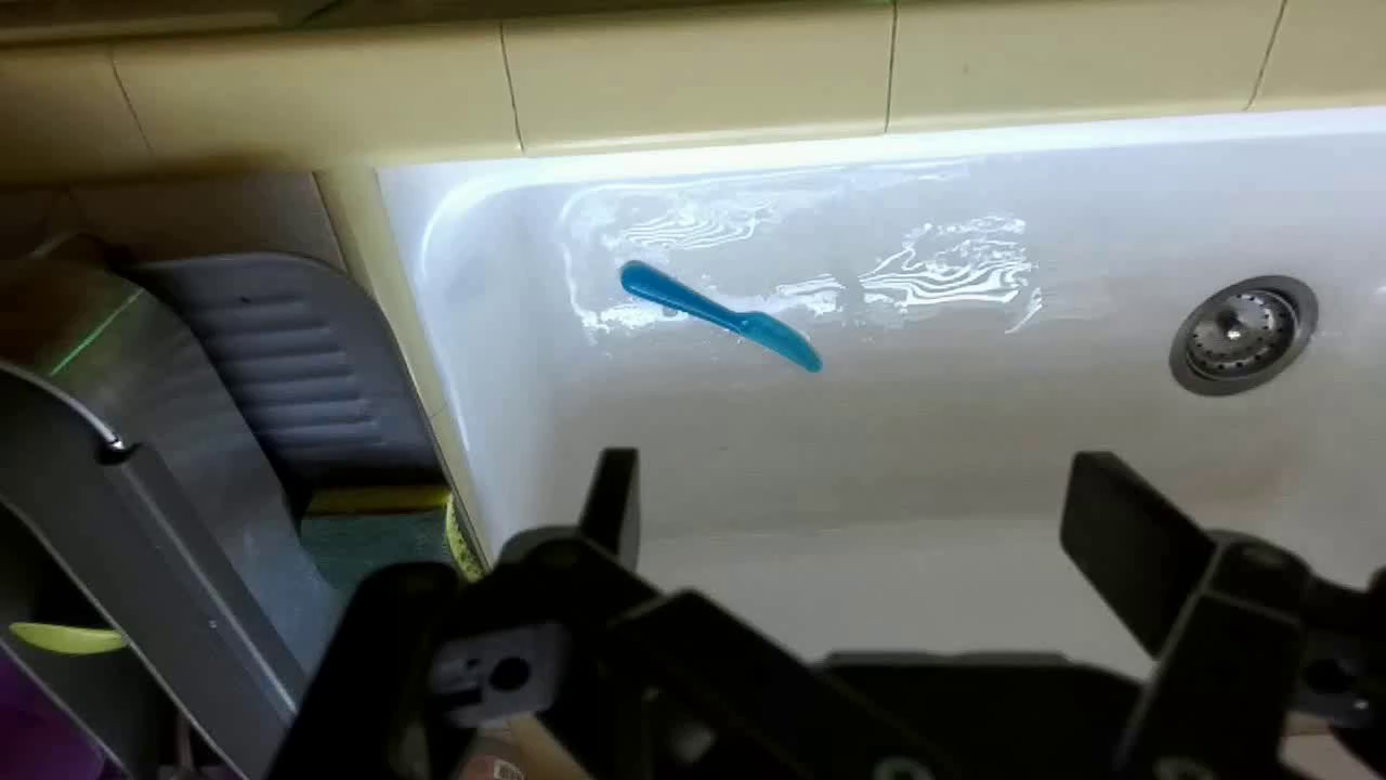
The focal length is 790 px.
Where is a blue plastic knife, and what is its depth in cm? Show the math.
Position in the image: (723, 315)
Edges: (619, 270), (819, 356)
Size in pixels = sqrt((819 - 619)^2 + (356 - 270)^2) = 218 px
Physical size: about 17.0 cm
Distance = focal length * physical size / size in pixels = 790 * 17.0 / 218 = 61.6 cm
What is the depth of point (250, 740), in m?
0.340
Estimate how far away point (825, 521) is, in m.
0.721
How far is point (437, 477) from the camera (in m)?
0.389
